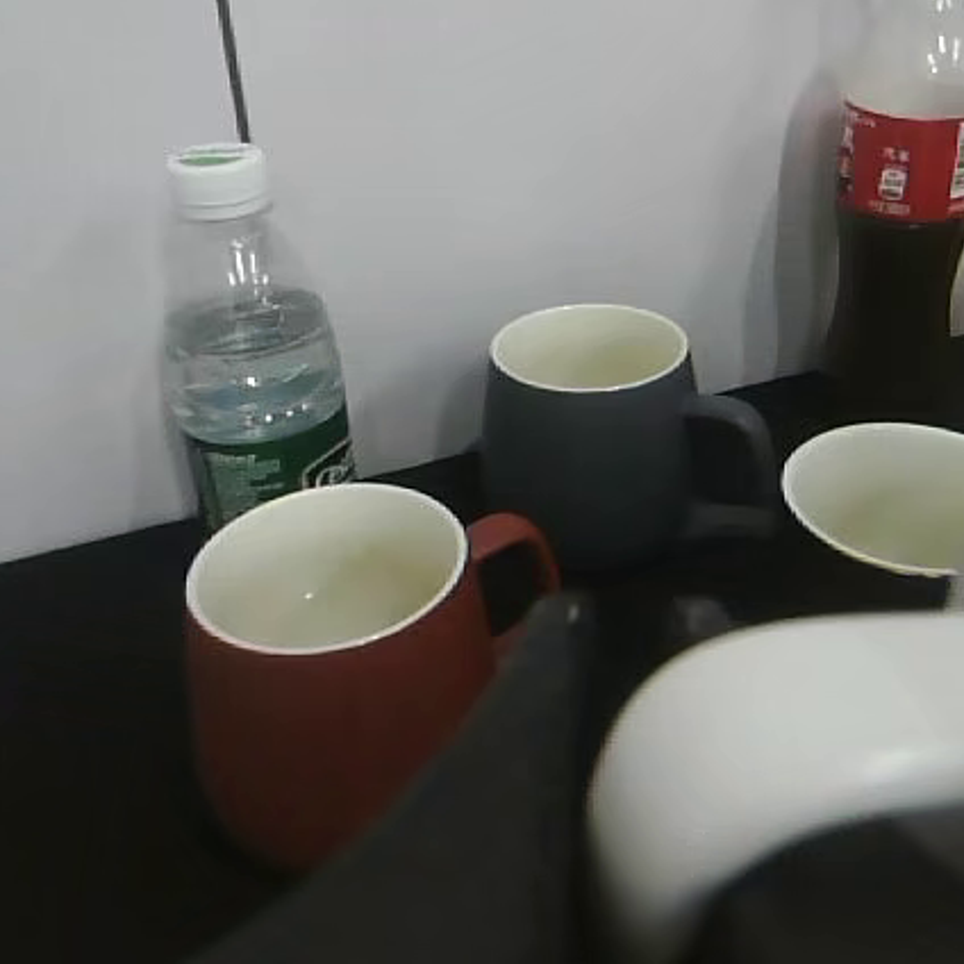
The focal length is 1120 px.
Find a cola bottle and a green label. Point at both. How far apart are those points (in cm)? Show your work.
Cola bottle: at (915, 98), depth ~ 44.9 cm
Green label: at (239, 476), depth ~ 38.2 cm
Difference in the image plane ~ 28.8 cm
Depth difference = 44.9 - 38.2 = 6.7 cm
Total distance = sqrt(difference in the image plane**2 + depth difference**2) = sqrt(28.8**2 + 6.7**2) = 29.6 cm
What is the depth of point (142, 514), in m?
0.45
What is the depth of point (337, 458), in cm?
40.1
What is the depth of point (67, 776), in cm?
33.8
